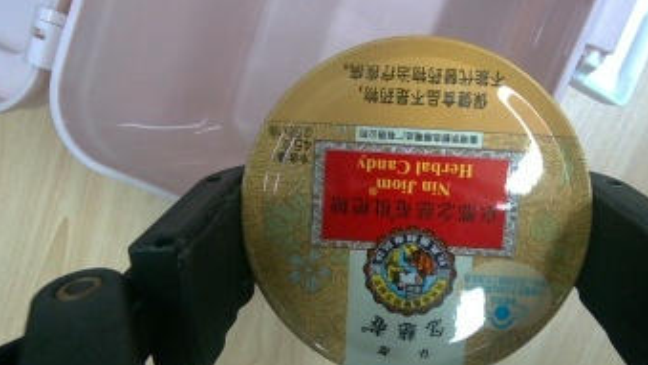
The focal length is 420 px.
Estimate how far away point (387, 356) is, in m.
0.085
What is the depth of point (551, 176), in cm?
8.1
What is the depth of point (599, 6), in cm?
10.6
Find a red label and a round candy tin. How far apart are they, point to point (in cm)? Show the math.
Red label: at (390, 190), depth ≈ 8.1 cm
Round candy tin: at (417, 188), depth ≈ 8.1 cm
Difference across the image ≈ 0.5 cm
Depth difference = 8.1 - 8.1 = 0.0 cm
Distance = √(difference across the image² + depth difference²) = √(0.5² + 0.0²) = 0.5 cm
